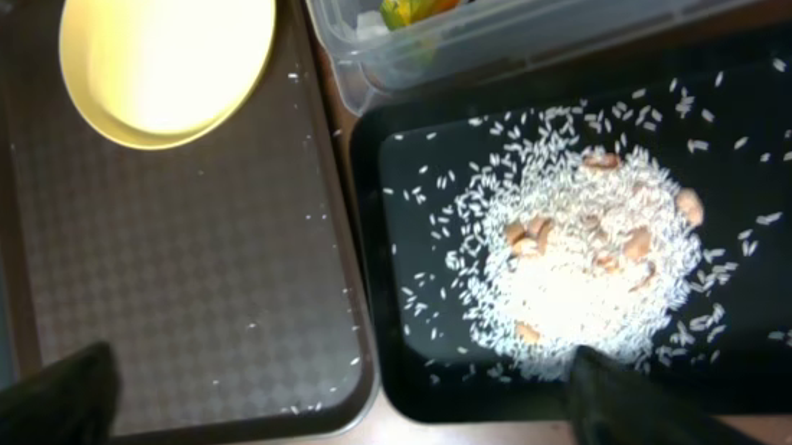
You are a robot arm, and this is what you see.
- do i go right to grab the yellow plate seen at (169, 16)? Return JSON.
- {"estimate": false}
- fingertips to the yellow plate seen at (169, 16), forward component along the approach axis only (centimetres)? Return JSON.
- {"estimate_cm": 32.1}
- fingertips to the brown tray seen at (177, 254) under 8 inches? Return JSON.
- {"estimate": false}
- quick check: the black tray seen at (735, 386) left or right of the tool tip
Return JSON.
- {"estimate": "right"}
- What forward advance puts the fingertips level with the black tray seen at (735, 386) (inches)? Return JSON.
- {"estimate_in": 4.8}
